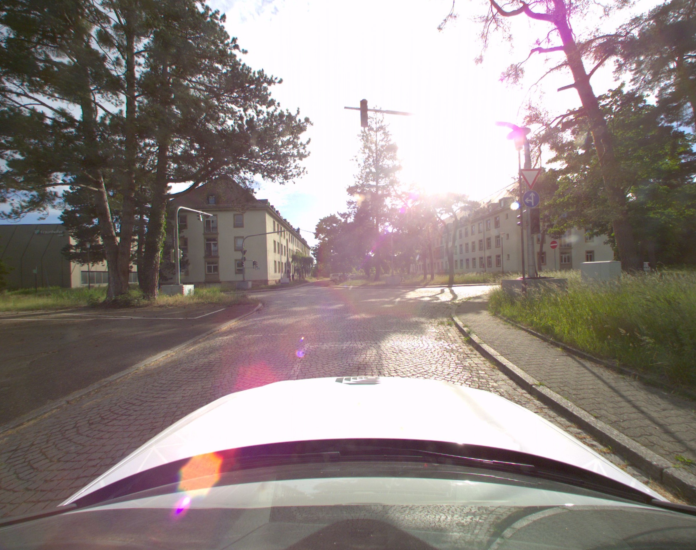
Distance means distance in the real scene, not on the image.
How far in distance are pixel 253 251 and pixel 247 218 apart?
512cm

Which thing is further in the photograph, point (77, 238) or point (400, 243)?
point (77, 238)

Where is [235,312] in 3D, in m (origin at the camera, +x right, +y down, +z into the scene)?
(-4.86, 1.58, 11.86)

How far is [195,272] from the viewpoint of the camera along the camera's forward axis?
4141 cm

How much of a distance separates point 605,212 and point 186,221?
1833 inches

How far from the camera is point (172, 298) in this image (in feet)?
52.4

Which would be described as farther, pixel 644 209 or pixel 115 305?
pixel 644 209

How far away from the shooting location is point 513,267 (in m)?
44.6

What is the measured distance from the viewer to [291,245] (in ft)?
212

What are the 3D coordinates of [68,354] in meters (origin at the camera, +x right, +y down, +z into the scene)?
(-5.74, 1.61, 5.71)

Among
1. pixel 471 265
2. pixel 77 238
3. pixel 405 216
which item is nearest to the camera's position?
pixel 405 216

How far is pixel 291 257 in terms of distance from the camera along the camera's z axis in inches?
2469

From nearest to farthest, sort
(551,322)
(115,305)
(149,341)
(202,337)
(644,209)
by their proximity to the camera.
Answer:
(551,322) → (149,341) → (202,337) → (115,305) → (644,209)

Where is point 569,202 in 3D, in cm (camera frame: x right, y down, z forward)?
(1617, -525, 1944)

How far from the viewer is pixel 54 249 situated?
134 ft

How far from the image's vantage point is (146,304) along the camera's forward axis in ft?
45.5

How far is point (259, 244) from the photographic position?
41790 mm

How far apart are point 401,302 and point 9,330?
14.0 meters

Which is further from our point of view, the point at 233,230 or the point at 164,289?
the point at 233,230

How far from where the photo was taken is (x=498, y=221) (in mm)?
49264

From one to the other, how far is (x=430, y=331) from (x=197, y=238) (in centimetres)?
4297

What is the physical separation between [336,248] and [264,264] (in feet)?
46.1

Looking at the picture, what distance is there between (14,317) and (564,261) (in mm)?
58595
